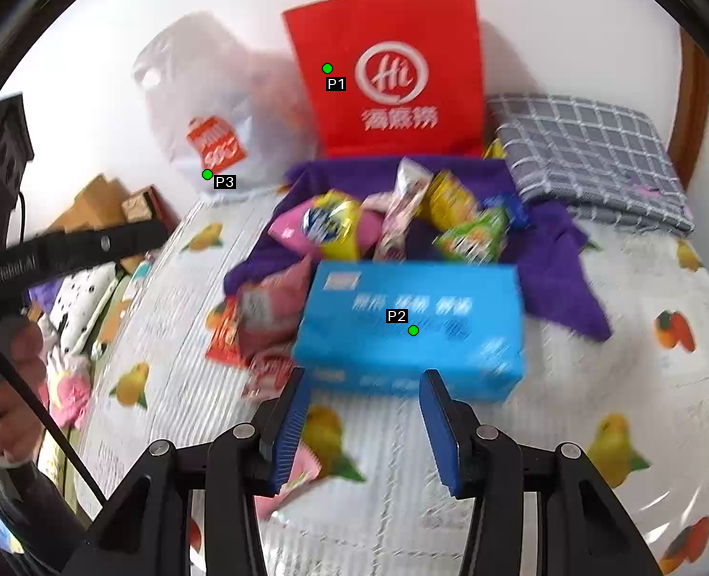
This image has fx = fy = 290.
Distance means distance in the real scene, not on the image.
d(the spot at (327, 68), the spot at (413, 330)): 32.9 centimetres.
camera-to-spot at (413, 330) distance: 18.1 centimetres.
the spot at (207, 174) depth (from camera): 40.7 centimetres.
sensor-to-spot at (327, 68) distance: 29.0 centimetres.
